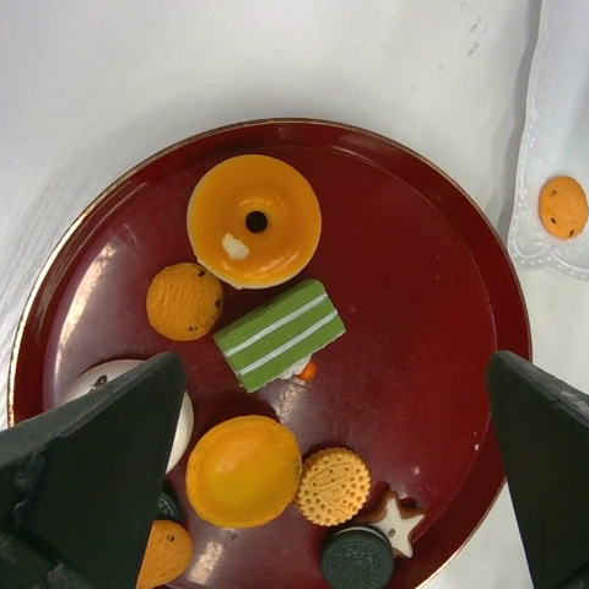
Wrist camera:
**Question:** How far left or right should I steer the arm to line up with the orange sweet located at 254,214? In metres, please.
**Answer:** left: 0.043 metres

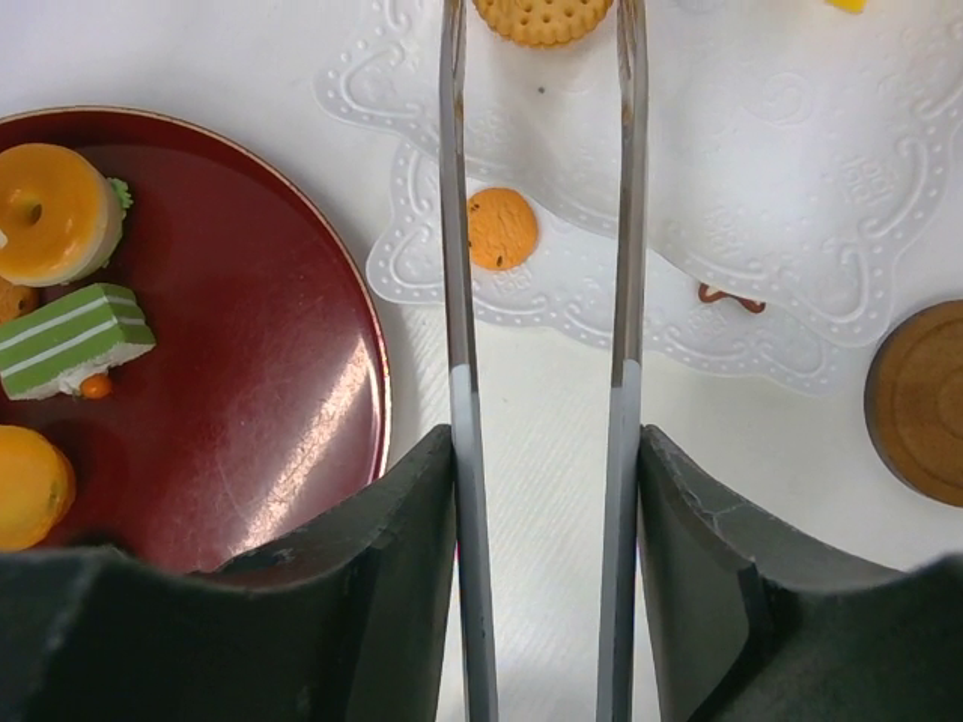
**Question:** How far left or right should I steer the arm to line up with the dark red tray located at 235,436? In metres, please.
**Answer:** left: 0.165 metres

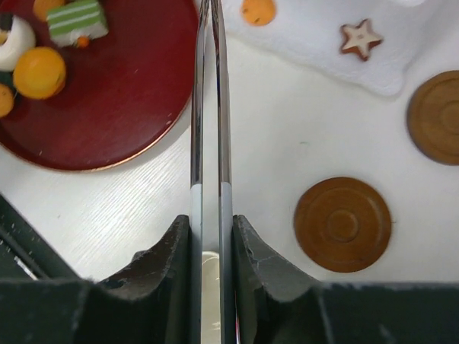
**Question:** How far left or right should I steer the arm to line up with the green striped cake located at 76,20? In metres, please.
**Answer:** left: 0.163 metres

